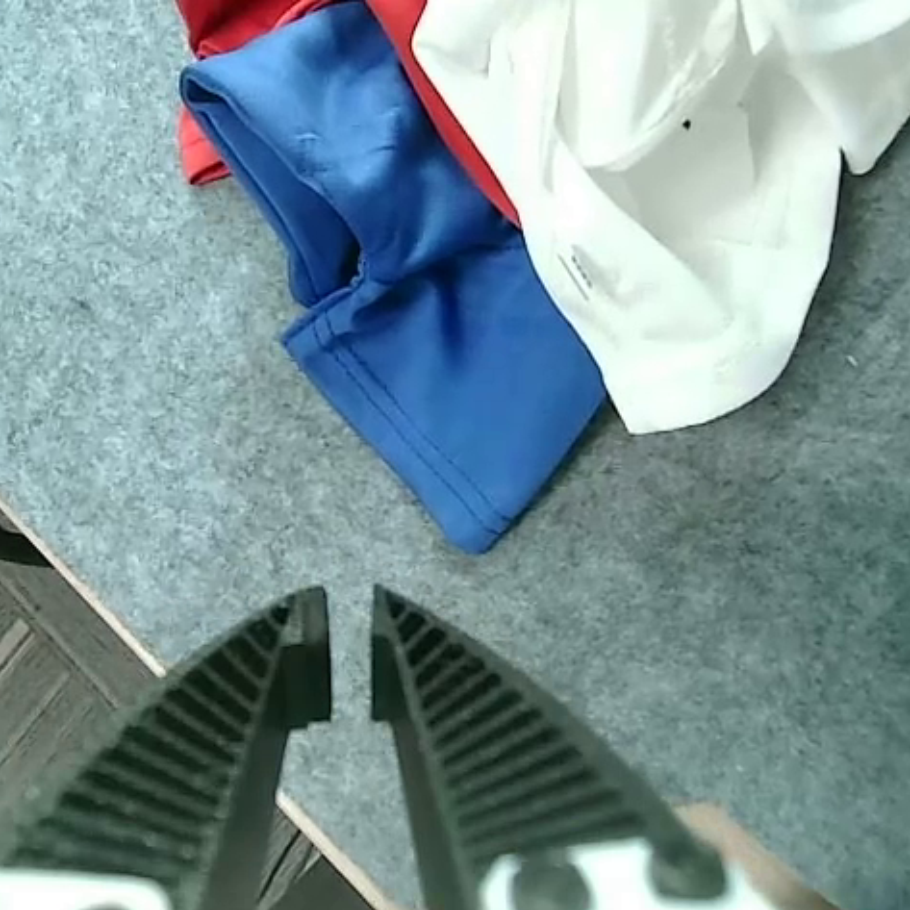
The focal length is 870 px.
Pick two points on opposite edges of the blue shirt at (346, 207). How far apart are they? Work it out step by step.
Physical size ≈ 14.9 cm
Edges: (240, 50), (538, 490)
Size in the image = √((538 - 240)² + (490 - 50)²) = 531 px
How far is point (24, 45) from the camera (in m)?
0.347
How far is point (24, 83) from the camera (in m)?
0.346
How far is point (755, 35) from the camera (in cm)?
18.4
